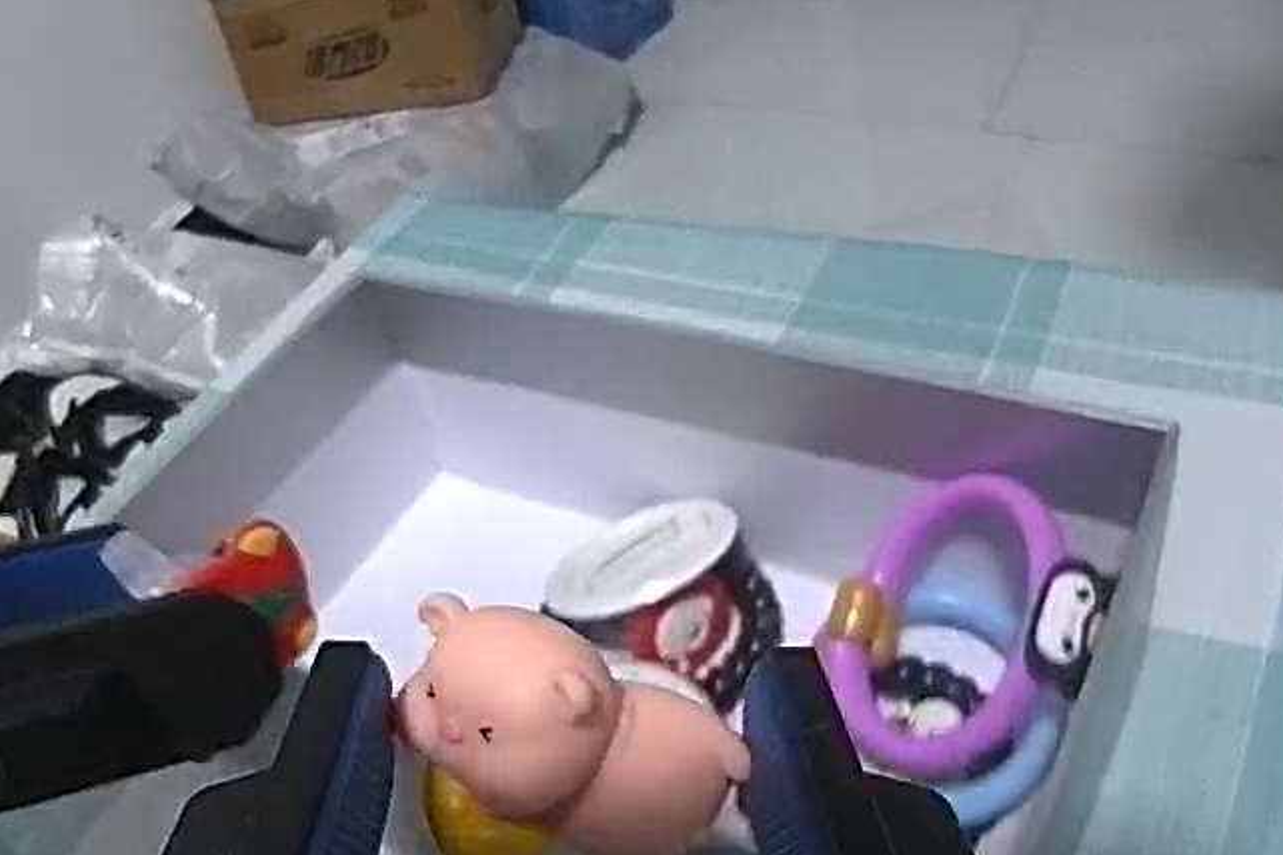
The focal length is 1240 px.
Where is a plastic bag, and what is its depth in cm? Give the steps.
Position in the image: (525, 149)
Opposite edges: (202, 206), (632, 96)
Apparent size = √((632 - 202)² + (206 - 96)²) = 444 px
True size ≈ 45.7 cm
Distance = focal length × true size / apparent size = 1240 × 45.7 / 444 = 127.6 cm
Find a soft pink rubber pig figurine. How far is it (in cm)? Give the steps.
Position in the image: (515, 707)
Opposite edges: (425, 661), (711, 823)
Apparent size = √((711 - 425)² + (823 - 661)²) = 329 px
True size ≈ 3.2 cm
Distance = focal length × true size / apparent size = 1240 × 3.2 / 329 = 12.1 cm
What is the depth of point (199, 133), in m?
1.23
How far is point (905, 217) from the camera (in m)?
1.09
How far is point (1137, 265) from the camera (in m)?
0.96
